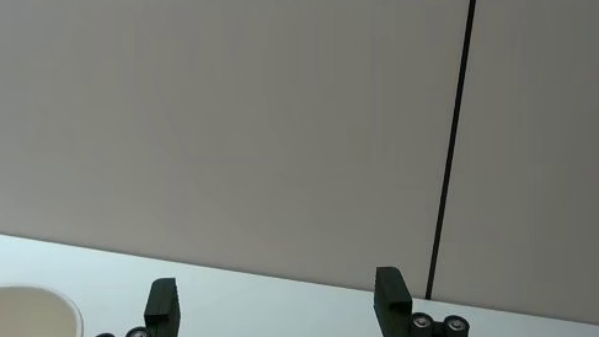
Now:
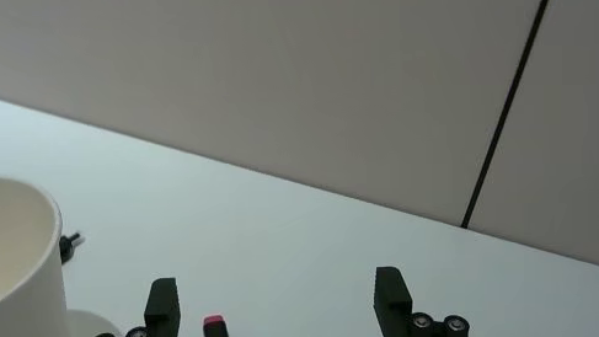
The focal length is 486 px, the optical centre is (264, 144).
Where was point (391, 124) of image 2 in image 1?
[352, 210]
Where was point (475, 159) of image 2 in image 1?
[428, 233]
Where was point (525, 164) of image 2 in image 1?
[471, 232]
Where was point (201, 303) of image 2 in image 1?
out of view
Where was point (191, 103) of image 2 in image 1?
[166, 210]
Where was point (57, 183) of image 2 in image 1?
hidden
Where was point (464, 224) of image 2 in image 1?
[427, 296]
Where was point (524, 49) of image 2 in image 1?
[452, 136]
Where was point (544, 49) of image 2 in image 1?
[467, 134]
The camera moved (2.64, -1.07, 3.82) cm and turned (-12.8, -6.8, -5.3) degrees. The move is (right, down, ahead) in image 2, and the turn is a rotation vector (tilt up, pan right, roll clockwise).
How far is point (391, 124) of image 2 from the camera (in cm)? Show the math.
Same point in image 1: (352, 210)
Lens distortion: small
With the camera's turn undone = (352, 210) rotated by (12.8, 6.8, 5.3) degrees = (411, 112)
Disparity in x = 411 − 391 = 20 px
Pixels from centre = 411 − 264 = 147 px
Depth = (focal length × move right − pixels from centre × move ahead) / disparity = (486 × 2.64 − 147 × 3.82) / 20 = (1283.04 − 561.54) / 20 = 721.5 / 20 = 36.1 cm
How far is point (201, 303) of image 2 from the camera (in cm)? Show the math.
Same point in image 1: out of view, so can't triangulate
Estimated depth ≈ 31.7 cm
